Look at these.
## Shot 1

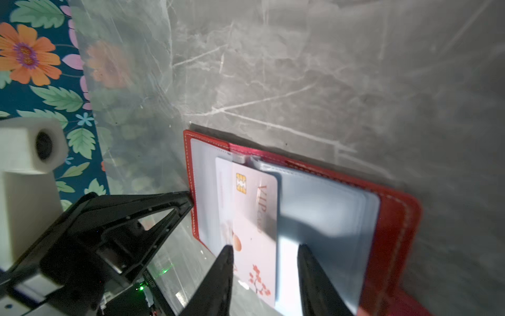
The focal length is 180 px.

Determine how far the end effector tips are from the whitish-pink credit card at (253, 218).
1.1 inches.
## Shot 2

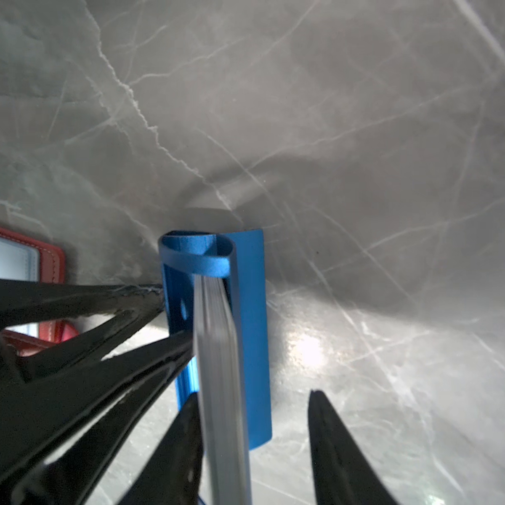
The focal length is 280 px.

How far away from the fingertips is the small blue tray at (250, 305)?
1.6 inches.
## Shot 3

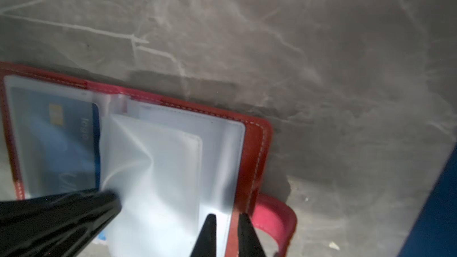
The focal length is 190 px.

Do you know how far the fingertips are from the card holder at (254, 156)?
1.4 inches.
